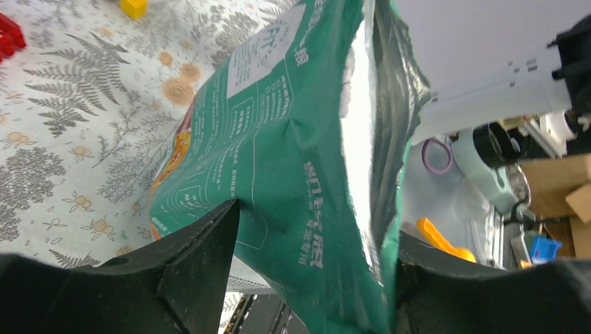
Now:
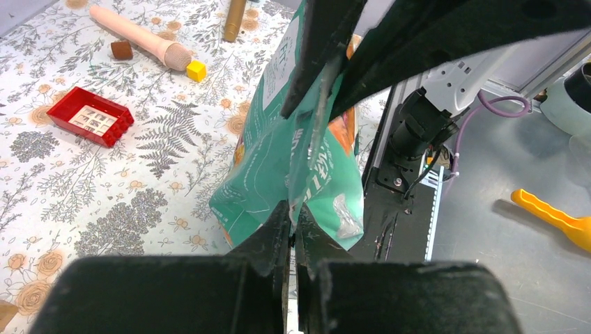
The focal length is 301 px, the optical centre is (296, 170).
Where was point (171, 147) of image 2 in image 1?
[81, 97]
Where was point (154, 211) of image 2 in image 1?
[43, 180]
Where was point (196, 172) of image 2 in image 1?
[113, 138]
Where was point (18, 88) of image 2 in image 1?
out of view
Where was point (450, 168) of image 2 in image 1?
hidden
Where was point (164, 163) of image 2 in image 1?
[67, 117]
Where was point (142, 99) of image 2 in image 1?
[44, 17]
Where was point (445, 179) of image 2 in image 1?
hidden
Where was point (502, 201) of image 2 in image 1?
[408, 224]
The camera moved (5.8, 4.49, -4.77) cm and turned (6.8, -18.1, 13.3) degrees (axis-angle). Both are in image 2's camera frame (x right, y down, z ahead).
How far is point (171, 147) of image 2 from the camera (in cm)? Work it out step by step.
In image 1: (81, 97)
Lens distortion: small
Corrected for the turn = (81, 97) rotated by (-6.8, 18.1, -13.3) degrees = (197, 175)
Disparity in y = 175 - 147 = 28 px
Pixels from centre = 175 - 170 = 5 px
Depth = (focal length * move down - pixels from centre * move ahead) / disparity = (301 * 4.49 - 5 * (-4.77)) / 28 = (1351.49 - (-23.85)) / 28 = 1375.34 / 28 = 49.1 cm
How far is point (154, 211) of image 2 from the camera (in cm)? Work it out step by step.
In image 1: (43, 180)
Lens distortion: small
Corrected for the turn = (43, 180) rotated by (-6.8, 18.1, -13.3) degrees = (182, 250)
Disparity in y = 250 - 211 = 39 px
Pixels from centre = 250 - 170 = 80 px
Depth = (focal length * move down - pixels from centre * move ahead) / disparity = (301 * 4.49 - 80 * (-4.77)) / 39 = (1351.49 - (-381.6)) / 39 = 1733.09 / 39 = 44.4 cm
